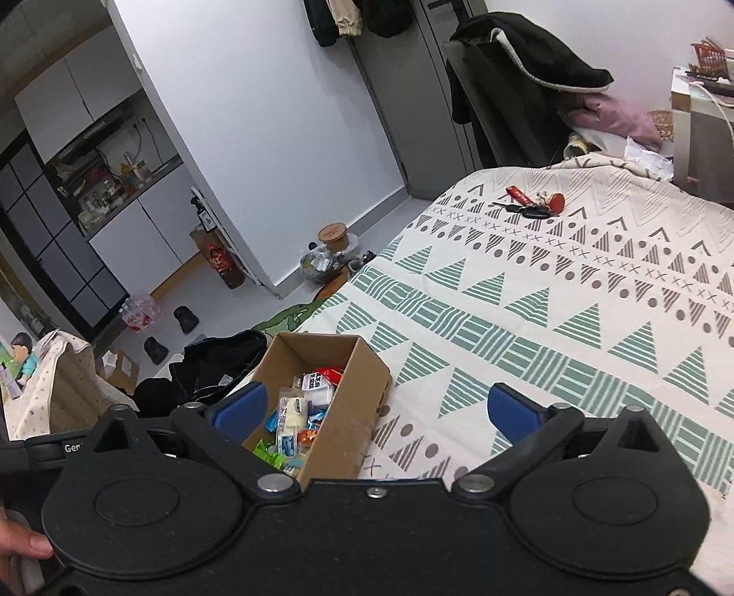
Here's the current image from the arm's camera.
<question>Give me the depth of the bedspread located at column 550, row 312.
(A) 1.70 m
(B) 3.39 m
(C) 0.85 m
(D) 0.43 m</question>
<answer>D</answer>
<question>distance from the bedspread located at column 550, row 312 to the snacks located at column 298, row 422?
(A) 0.36 m
(B) 0.10 m
(C) 0.70 m
(D) 0.19 m</question>
<answer>A</answer>
<question>the depth at the snacks located at column 298, row 422?
(A) 0.10 m
(B) 0.20 m
(C) 0.41 m
(D) 0.82 m</question>
<answer>C</answer>
<question>How far off is the surface at column 618, row 110 from whoever took this picture?
(A) 0.58 m
(B) 1.13 m</question>
<answer>A</answer>
<question>what is distance of the surface at column 180, row 388 to the camera
(A) 1.08 m
(B) 0.74 m</question>
<answer>A</answer>
<question>Depth to the surface at column 328, row 10, please.
(A) 0.48 m
(B) 2.23 m
(C) 1.03 m
(D) 0.22 m</question>
<answer>C</answer>
<question>Work out how far the surface at column 151, row 272 is from the camera's viewpoint.
(A) 0.76 m
(B) 3.65 m
(C) 1.28 m
(D) 2.16 m</question>
<answer>D</answer>
